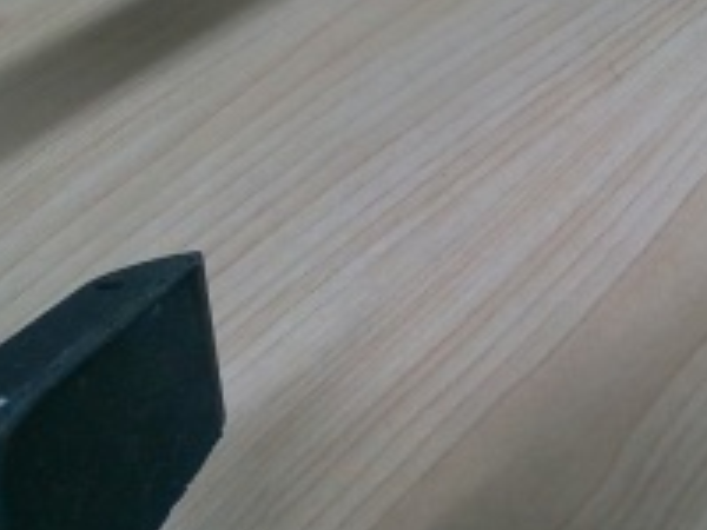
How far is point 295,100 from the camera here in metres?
0.20

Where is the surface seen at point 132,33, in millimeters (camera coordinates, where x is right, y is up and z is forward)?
(-62, 67, 235)

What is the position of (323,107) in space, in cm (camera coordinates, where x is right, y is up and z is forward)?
(-0.7, 3.8, 19.1)

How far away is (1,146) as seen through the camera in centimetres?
21.4

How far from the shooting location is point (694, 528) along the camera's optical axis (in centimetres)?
10.7

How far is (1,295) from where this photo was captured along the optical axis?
0.18 metres

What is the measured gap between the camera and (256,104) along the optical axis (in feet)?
0.65

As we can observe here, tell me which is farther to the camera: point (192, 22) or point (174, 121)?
point (192, 22)

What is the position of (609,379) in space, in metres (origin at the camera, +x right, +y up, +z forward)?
(0.043, -0.020, 0.125)

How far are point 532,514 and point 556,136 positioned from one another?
8.4cm

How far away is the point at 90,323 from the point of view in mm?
83

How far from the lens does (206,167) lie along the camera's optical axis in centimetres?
18.8

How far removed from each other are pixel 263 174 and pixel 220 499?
7.6 cm

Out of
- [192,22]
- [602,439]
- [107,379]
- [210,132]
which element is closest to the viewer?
[107,379]

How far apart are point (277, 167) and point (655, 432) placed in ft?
0.34

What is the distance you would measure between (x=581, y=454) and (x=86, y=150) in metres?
0.14

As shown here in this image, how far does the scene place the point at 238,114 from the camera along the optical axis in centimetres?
19.8

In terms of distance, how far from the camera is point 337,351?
0.476ft

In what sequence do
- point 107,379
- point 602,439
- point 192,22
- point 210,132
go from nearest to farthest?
point 107,379
point 602,439
point 210,132
point 192,22

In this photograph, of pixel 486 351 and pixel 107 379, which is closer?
pixel 107 379

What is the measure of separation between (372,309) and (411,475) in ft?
0.11

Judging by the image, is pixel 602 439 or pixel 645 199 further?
pixel 645 199

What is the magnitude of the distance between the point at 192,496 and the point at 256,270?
4.7 cm
